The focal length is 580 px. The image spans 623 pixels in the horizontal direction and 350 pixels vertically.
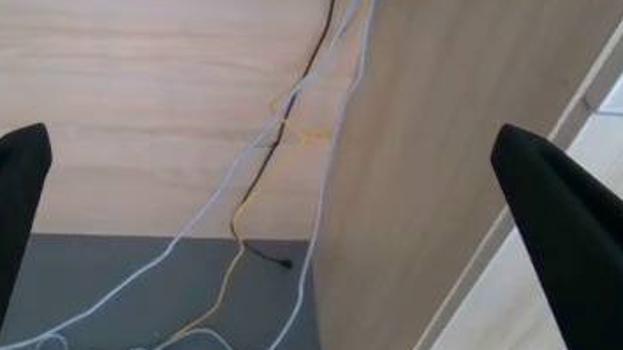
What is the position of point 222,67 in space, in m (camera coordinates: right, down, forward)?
(-0.146, -0.171, 0.911)

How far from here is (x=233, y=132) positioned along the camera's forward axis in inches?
40.17

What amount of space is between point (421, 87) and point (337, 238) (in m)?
0.42

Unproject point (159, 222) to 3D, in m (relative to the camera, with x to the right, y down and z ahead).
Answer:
(-0.327, 0.104, 1.188)

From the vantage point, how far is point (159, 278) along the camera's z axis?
1149mm

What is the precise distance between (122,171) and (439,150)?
0.66 m

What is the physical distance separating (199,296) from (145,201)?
0.22 meters

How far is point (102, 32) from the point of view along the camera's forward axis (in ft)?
2.75

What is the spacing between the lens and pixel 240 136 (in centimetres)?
102.6

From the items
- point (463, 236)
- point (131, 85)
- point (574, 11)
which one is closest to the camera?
point (574, 11)

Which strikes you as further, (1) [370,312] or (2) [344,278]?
(2) [344,278]

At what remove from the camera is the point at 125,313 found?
42.97 inches

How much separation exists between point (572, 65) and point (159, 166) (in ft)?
2.60

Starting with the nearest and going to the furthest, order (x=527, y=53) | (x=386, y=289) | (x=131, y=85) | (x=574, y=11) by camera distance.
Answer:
1. (x=574, y=11)
2. (x=527, y=53)
3. (x=386, y=289)
4. (x=131, y=85)

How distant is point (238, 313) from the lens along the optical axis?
1.13 m

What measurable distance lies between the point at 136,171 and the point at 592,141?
821mm

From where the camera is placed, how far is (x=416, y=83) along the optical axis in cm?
70.3

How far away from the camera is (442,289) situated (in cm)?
62.7

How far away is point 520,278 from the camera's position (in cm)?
57.0

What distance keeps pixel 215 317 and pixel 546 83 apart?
82.8 centimetres

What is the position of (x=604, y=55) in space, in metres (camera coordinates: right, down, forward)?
(0.192, -0.079, 0.407)

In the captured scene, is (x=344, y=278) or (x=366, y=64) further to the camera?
(x=344, y=278)

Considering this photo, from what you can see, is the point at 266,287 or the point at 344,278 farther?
the point at 266,287
